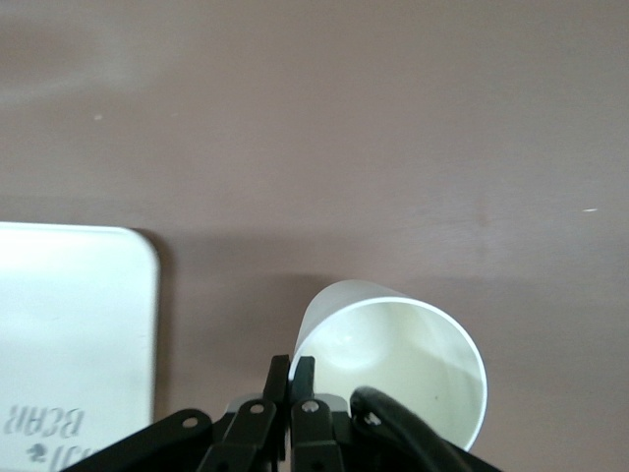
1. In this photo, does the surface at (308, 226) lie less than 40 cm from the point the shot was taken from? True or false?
True.
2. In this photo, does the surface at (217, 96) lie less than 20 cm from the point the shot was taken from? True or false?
False.
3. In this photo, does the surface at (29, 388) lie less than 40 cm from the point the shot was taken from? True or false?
True.
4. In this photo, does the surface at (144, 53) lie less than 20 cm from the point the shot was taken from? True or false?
False.
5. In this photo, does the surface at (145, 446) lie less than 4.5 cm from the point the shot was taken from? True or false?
False.
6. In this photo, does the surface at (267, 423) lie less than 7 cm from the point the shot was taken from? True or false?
False.
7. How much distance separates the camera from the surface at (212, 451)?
9.0 cm.
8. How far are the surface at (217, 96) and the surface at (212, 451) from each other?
26.8 cm.
